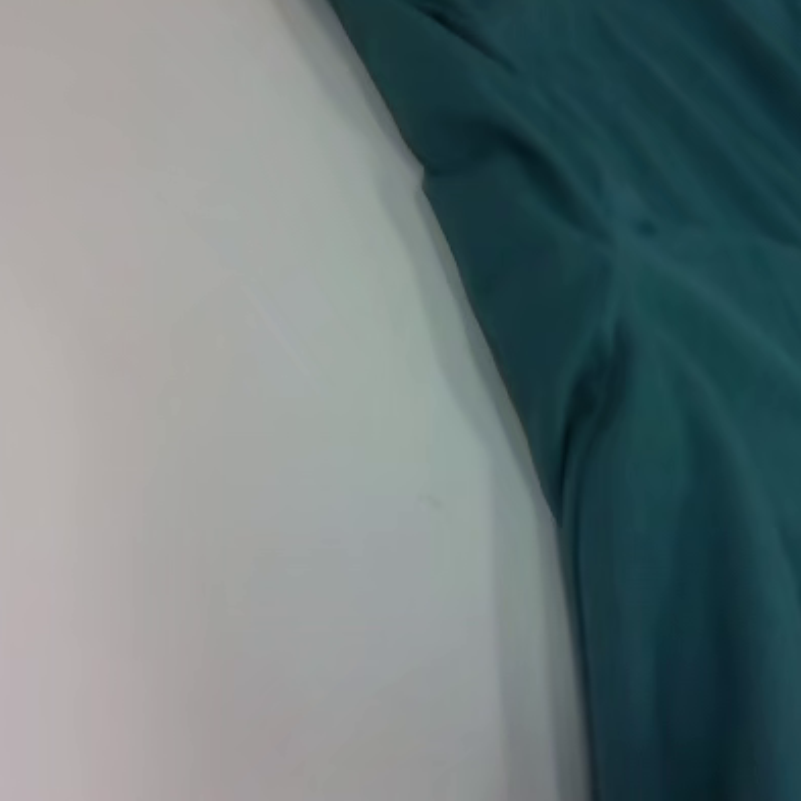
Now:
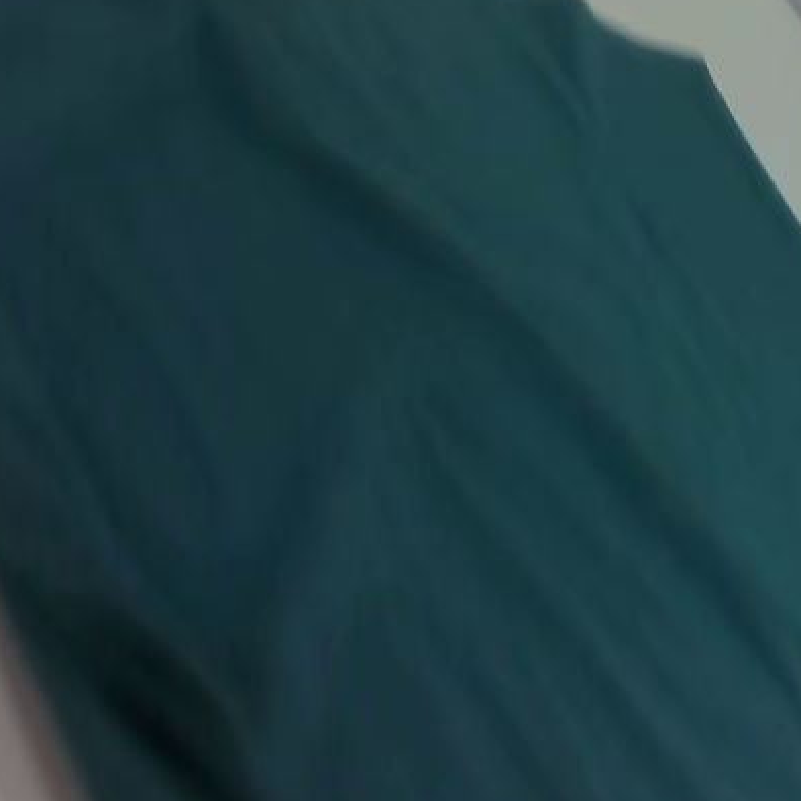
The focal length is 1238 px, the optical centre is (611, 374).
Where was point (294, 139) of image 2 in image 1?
[721, 4]
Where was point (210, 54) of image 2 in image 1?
out of view
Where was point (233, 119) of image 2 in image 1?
out of view
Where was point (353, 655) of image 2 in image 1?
out of view
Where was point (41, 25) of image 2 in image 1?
out of view
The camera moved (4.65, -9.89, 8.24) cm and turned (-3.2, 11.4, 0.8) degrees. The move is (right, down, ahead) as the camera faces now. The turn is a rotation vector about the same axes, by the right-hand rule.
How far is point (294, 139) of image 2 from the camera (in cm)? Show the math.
Match in image 1: (721, 4)
Lens distortion: small
With the camera's turn undone = (721, 4) rotated by (3.2, -11.4, -0.8) degrees = (468, -74)
Disparity in y = -74 − 139 = -213 px
Pixels from centre = -74 − 374 = -448 px
Depth = (focal length × move down − pixels from centre × move ahead) ÷ disparity = (1238 × (-9.89) − (-448) × 8.24) ÷ (-213) = (-12243.82 − (-3691.52)) ÷ (-213) = -8552.3 ÷ (-213) = 40.2 cm
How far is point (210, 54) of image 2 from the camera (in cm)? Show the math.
Match in image 1: out of view, so can't triangulate
Depth ≈ 40.6 cm
